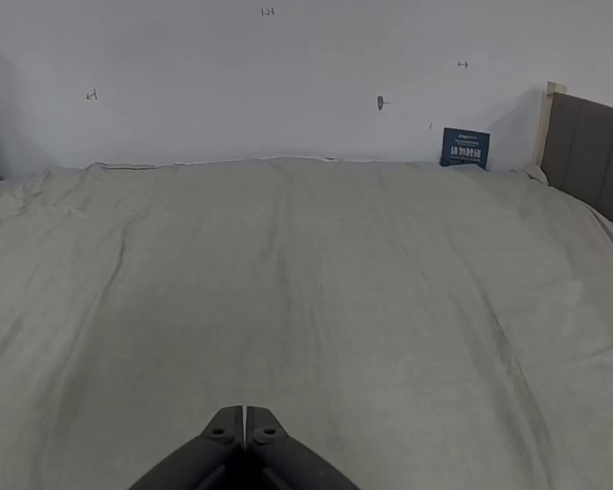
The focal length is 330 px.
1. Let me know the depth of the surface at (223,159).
1.075 meters
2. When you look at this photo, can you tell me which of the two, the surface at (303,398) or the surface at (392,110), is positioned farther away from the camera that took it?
the surface at (392,110)
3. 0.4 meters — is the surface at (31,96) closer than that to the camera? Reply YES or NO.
NO
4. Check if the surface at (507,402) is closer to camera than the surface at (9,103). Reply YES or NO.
YES
